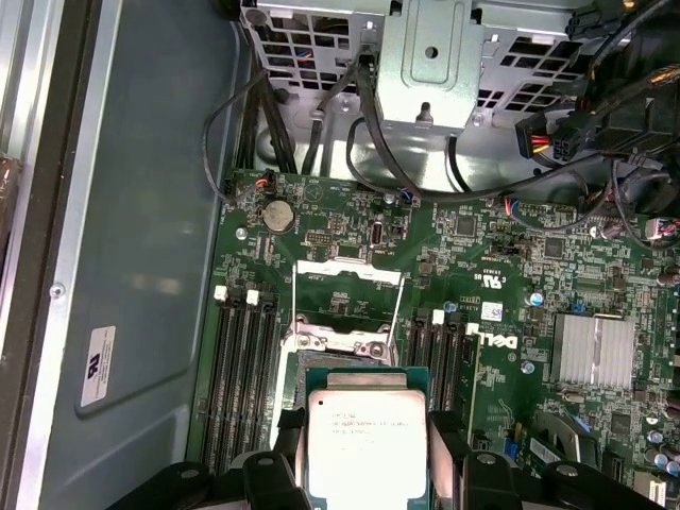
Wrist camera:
> quick q: the cpu cover located at (349, 267) under 500 mm from the cam?
1: Yes
2: No
1
> Find the distance between the spot at pixel (134, 50) and the camera.
1: 259 mm
2: 155 mm
2
> How far away does the spot at pixel (250, 198) sit from the point where this was shot?
1: 177 mm
2: 282 mm
2
> Depth to the spot at pixel (54, 380), please.
1: 68 mm
2: 128 mm
2
> What depth does the camera see the spot at pixel (288, 67) at?
1: 416 mm
2: 266 mm
2
> Can you tell how far the spot at pixel (471, 249) is from the camera?
1: 190 mm
2: 132 mm
3: 274 mm
3
> Distance of the spot at pixel (134, 50) relative to the spot at pixel (54, 380)?
1: 119 mm
2: 189 mm
1
